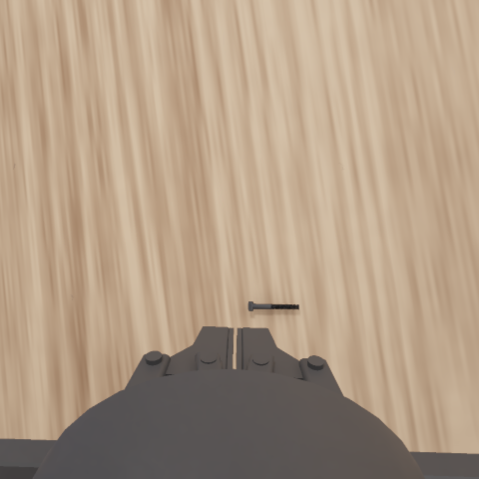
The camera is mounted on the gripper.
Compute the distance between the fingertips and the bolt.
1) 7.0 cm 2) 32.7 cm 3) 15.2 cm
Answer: 1)
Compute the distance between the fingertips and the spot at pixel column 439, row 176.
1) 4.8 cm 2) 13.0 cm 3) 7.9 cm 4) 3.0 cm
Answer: 2)
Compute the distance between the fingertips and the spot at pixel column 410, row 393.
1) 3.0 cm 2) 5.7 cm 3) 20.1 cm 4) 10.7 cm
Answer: 4)
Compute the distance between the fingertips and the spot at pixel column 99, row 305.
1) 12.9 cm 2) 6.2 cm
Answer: 1)
